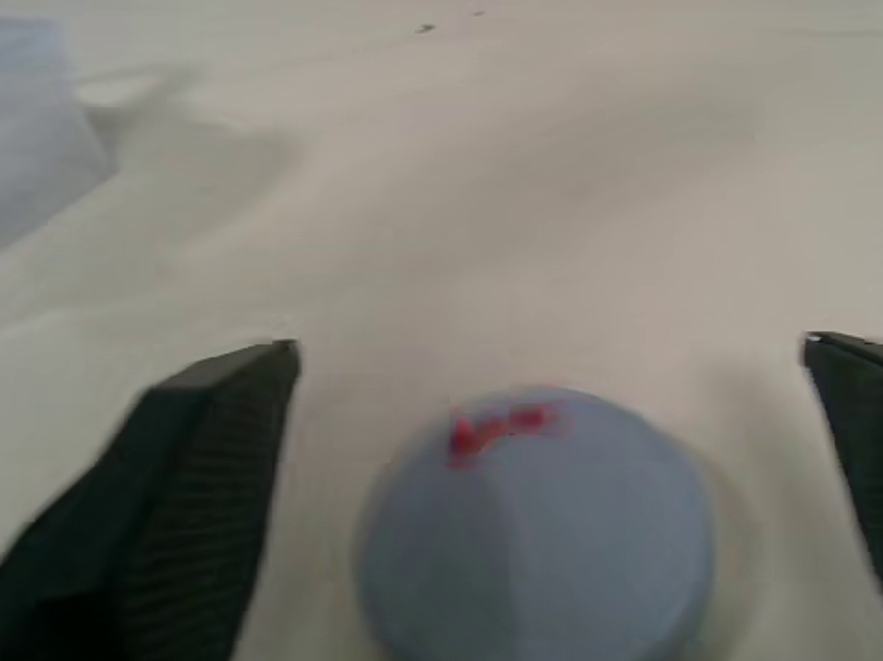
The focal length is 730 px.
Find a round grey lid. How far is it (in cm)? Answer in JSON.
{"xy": [537, 554], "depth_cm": 9.4}
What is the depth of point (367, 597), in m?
0.09
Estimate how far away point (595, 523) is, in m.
0.10
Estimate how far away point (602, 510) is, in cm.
9.8
